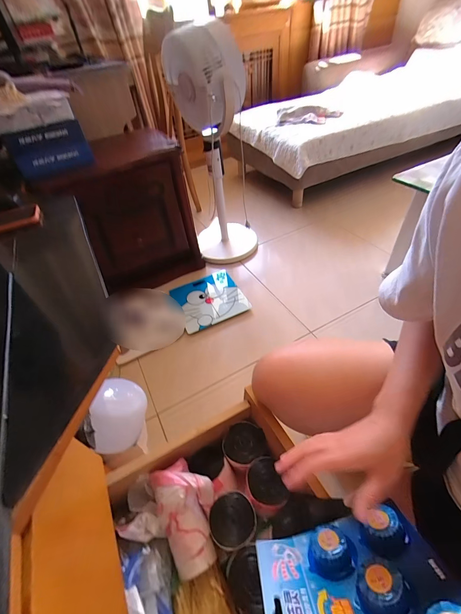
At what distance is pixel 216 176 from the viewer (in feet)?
4.07

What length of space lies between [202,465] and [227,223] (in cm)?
126.2

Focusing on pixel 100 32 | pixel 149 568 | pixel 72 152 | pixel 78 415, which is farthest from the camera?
pixel 100 32

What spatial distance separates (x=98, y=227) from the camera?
1040 millimetres

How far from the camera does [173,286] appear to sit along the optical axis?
1313 mm

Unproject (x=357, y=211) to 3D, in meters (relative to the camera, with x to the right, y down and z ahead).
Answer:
(0.735, -0.554, 1.600)

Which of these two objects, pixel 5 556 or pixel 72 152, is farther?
pixel 72 152

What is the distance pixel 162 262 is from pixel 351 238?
105.0cm

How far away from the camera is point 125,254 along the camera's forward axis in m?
1.16

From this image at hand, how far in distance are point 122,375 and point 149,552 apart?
22.64 inches

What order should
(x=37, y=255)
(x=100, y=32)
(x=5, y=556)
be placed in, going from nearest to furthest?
1. (x=5, y=556)
2. (x=37, y=255)
3. (x=100, y=32)

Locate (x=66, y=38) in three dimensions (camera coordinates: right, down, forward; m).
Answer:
(-0.991, -1.628, 1.671)

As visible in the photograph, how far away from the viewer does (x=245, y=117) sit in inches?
66.59

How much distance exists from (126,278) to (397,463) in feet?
3.73

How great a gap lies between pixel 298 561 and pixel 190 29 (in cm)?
152.7

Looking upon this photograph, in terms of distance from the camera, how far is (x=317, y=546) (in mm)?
381

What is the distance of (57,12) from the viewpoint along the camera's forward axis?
153.8 cm

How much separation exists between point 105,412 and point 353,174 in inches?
71.26

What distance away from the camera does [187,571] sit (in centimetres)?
44.5

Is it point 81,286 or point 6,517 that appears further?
point 81,286

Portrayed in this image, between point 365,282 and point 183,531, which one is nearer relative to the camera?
point 183,531

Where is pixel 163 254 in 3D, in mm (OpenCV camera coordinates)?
(-299, -237, 1240)

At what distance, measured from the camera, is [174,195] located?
114.4cm
